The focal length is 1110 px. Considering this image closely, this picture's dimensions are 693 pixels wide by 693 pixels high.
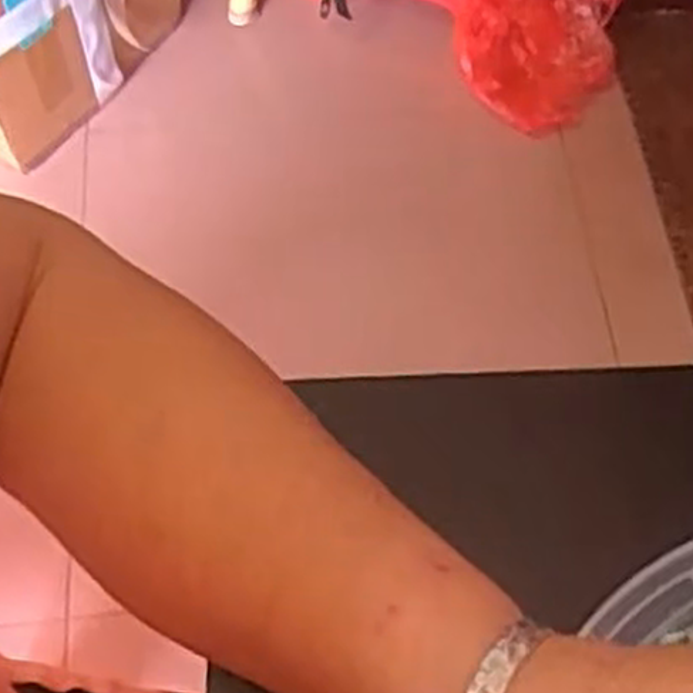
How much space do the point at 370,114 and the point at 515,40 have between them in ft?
0.69

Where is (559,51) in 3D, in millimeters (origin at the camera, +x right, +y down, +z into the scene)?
(274, -378, 1379)

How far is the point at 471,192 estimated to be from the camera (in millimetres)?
1379

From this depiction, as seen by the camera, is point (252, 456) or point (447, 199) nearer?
point (252, 456)

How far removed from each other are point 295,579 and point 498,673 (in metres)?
0.06

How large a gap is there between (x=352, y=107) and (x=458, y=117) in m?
0.15

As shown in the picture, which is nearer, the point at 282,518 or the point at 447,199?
the point at 282,518

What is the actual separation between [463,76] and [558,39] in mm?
133

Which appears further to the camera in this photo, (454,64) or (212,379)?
(454,64)

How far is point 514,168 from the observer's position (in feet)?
4.45

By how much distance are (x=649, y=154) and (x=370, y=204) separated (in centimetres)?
35.9

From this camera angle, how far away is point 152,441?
32.9 centimetres

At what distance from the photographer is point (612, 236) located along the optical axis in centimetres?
129.1

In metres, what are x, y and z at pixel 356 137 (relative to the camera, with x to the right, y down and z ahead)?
(0.014, -0.277, 1.434)

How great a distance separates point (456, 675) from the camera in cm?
27.3

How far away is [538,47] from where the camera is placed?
1.39 meters

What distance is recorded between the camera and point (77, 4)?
4.088 feet

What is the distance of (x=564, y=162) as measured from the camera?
1330mm

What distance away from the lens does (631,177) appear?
1284mm

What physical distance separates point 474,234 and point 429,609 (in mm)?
1120

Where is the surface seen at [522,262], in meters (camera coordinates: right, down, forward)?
(0.217, -0.105, 1.340)
